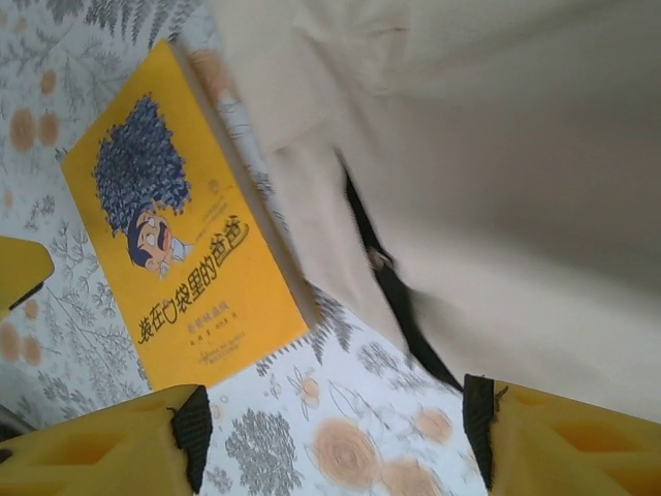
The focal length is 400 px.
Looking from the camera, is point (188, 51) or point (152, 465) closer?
point (152, 465)

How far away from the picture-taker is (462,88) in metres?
0.166

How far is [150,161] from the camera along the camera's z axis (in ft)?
0.884

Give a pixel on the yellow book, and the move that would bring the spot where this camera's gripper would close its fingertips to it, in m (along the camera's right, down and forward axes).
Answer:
(177, 238), offset (-0.103, -0.042, 0.169)

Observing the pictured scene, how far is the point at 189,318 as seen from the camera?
260 millimetres

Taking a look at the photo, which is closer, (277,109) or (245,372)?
(277,109)

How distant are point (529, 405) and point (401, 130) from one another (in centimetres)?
13.1

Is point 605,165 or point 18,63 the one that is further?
point 18,63

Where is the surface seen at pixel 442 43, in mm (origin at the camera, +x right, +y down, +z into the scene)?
(45, -83, 164)

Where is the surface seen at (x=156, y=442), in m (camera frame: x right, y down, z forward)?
(-0.030, 0.033, 0.068)

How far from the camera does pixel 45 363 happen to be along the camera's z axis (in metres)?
0.363

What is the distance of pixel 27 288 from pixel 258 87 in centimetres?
14.9

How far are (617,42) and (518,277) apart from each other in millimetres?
90

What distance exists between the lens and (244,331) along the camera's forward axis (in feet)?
0.786

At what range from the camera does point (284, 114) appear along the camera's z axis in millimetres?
216

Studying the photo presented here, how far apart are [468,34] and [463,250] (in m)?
0.086

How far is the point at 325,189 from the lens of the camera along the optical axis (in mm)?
209

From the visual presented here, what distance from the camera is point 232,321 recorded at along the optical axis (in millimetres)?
243
